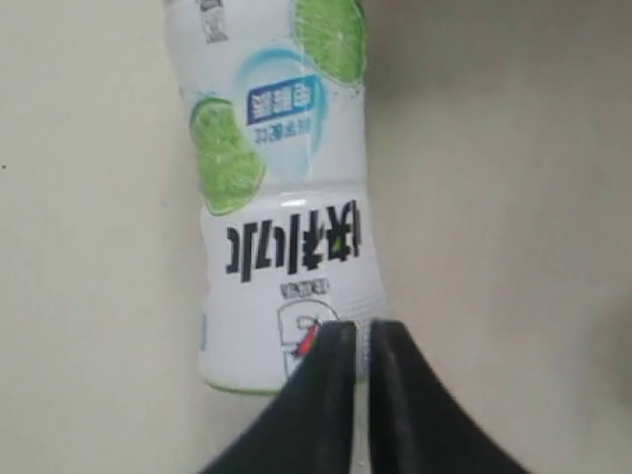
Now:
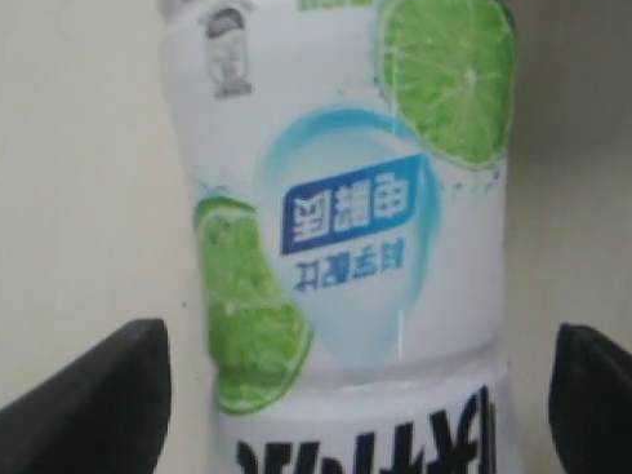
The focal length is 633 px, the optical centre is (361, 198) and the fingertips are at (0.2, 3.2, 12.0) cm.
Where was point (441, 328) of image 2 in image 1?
[331, 165]
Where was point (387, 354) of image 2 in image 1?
[304, 176]
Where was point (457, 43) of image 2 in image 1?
[331, 18]
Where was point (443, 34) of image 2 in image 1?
[324, 13]
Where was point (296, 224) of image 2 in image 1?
[254, 108]
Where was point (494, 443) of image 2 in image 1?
[359, 228]
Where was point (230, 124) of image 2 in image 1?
[215, 57]
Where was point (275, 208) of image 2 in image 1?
[242, 101]
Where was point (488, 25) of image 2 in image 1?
[347, 10]
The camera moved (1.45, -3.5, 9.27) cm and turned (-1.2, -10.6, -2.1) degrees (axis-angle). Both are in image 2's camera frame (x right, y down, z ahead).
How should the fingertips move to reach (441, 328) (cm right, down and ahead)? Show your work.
Same point in image 1: (331, 165)
Lens distortion: small
Corrected for the turn = (331, 165) rotated by (1.2, 10.6, 2.1) degrees = (450, 152)
Parallax in y = 152 - 328 = -176 px
Pixels from centre = 152 - 198 = -46 px
Depth = (focal length · move down - pixels from centre · move ahead) / parallax = (633 · (-3.5) - (-46) · 9.27) / (-176) = (-2215.5 - (-426.42)) / (-176) = -1789.08 / (-176) = 10.2 cm
Right of the camera = (x - centre x) · depth / focal length = (441 - 361) · 10.2 / 633 = 1.3 cm
Down from the camera = (y - centre y) · depth / focal length = (328 - 198) · 10.2 / 633 = 2.1 cm
From the fingertips = (right, down, depth) - fingertips = (1.3, 2.1, 10.2) - (0.2, 3.2, 12.0) = (1.1, -1.1, -1.8) cm
If I closed now, would that point be between the fingertips? maybe
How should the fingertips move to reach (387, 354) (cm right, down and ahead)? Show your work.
Same point in image 1: (304, 176)
Lens distortion: small
Corrected for the turn = (304, 176) rotated by (1.2, 10.6, 2.1) degrees = (423, 163)
Parallax in y = 163 - 354 = -191 px
Pixels from centre = 163 - 198 = -35 px
Depth = (focal length · move down - pixels from centre · move ahead) / parallax = (633 · (-3.5) - (-35) · 9.27) / (-191) = (-2215.5 - (-324.45)) / (-191) = -1891.05 / (-191) = 9.9 cm
Right of the camera = (x - centre x) · depth / focal length = (387 - 361) · 9.9 / 633 = 0.4 cm
Down from the camera = (y - centre y) · depth / focal length = (354 - 198) · 9.9 / 633 = 2.4 cm
From the fingertips = (right, down, depth) - fingertips = (0.4, 2.4, 9.9) - (0.2, 3.2, 12.0) = (0.2, -0.8, -2.1) cm
If I closed now, would that point be between the fingertips? maybe
